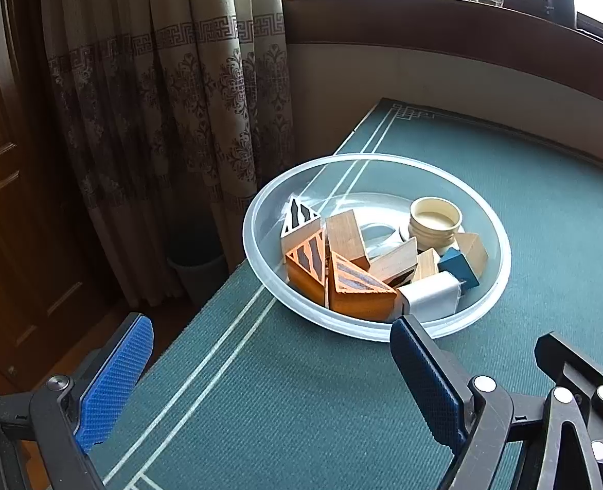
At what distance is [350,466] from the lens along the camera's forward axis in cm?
14.6

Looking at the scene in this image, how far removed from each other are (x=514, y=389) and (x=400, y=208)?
0.685 ft

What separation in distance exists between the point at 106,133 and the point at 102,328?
29.16 inches

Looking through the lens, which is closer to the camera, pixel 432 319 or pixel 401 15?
pixel 432 319

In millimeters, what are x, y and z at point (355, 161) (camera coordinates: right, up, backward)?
(60, 91, -338)

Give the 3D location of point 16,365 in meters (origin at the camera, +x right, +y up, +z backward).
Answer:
(-0.944, -0.437, -0.686)

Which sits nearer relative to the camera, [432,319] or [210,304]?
[432,319]

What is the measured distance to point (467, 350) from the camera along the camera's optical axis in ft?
0.639

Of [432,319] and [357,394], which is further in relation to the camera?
[432,319]

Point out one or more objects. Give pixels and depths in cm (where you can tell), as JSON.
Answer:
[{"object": "blue block", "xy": [459, 267], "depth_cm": 21.7}, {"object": "clear plastic bowl", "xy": [264, 208]}, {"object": "curtain", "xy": [166, 59], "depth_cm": 56.0}, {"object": "white block", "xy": [430, 296], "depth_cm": 19.6}, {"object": "cream round cup", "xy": [433, 221], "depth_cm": 26.6}]

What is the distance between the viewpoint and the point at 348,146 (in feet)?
1.406

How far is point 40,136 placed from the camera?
63.3 cm

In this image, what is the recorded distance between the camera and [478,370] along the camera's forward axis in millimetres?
182

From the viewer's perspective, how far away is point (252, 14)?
504mm

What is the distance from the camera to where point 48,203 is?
2.376 feet

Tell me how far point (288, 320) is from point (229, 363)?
0.052 meters

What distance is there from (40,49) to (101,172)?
0.426 metres

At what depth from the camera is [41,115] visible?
0.611m
